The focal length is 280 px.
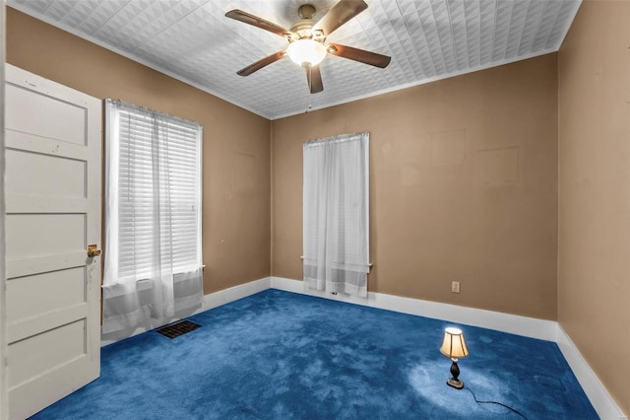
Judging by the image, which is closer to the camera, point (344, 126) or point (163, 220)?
point (163, 220)

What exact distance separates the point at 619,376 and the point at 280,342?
2382 mm

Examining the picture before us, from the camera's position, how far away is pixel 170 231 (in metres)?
3.17

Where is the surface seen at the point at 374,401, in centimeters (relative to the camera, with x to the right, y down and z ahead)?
(40, 130, 191)

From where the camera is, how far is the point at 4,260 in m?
0.44

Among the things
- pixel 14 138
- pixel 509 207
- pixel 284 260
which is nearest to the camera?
pixel 14 138

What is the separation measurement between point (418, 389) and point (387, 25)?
2.90m

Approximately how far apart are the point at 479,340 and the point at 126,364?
3231 mm

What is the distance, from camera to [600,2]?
1.79 m

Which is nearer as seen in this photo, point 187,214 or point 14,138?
point 14,138

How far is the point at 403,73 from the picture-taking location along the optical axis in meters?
3.26

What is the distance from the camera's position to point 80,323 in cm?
207

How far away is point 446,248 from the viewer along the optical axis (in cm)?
330

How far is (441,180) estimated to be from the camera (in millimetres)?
3334

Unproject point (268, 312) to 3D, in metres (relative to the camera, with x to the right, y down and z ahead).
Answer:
(-0.59, 1.29, 3.57)

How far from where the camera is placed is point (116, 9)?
87.6 inches

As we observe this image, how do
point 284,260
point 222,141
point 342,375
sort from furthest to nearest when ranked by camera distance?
point 284,260 → point 222,141 → point 342,375

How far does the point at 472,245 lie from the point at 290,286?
266 cm

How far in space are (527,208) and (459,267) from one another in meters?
0.92

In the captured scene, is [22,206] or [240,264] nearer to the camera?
[22,206]

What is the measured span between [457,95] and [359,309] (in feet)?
9.39

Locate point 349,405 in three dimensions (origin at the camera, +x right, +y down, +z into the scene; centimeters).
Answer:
(23, 130, 187)

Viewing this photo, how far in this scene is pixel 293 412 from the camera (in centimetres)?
181
